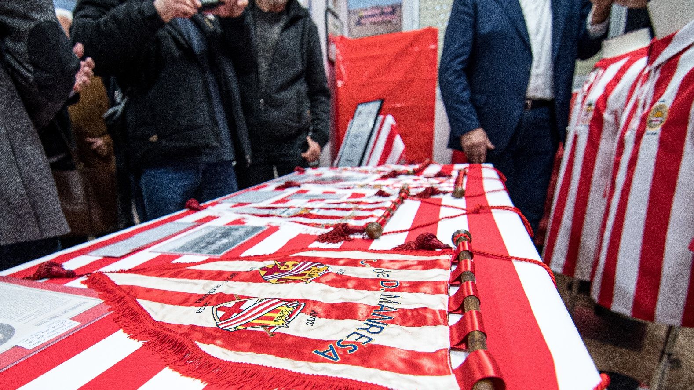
distance camera the black trousers @ (530, 162)
5.7 feet
